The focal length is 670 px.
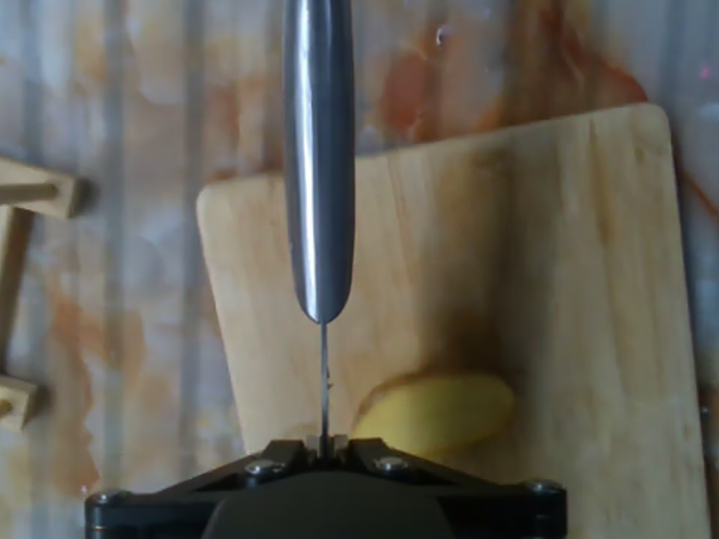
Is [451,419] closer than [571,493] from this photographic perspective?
Yes

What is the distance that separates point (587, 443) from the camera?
14.03 inches

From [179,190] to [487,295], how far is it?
167 mm

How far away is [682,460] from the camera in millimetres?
360

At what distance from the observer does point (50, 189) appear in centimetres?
32.7

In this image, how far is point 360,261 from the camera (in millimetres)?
338

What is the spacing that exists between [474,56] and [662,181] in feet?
0.370

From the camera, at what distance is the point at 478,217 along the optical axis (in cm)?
33.9

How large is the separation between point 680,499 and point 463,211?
0.628 feet

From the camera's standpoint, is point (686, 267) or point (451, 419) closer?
point (451, 419)

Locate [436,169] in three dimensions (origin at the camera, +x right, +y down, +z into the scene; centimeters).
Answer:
(3.8, -4.9, 33.5)

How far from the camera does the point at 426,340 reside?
345 mm

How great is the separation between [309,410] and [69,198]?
15.9 cm

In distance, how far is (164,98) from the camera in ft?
1.116

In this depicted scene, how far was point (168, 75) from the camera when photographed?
33.9 cm

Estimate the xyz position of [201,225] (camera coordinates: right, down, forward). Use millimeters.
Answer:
(-78, -22, 331)

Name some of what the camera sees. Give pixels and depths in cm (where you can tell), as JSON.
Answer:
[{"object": "potato", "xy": [435, 413], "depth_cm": 33.5}, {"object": "blade", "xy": [325, 382]}]
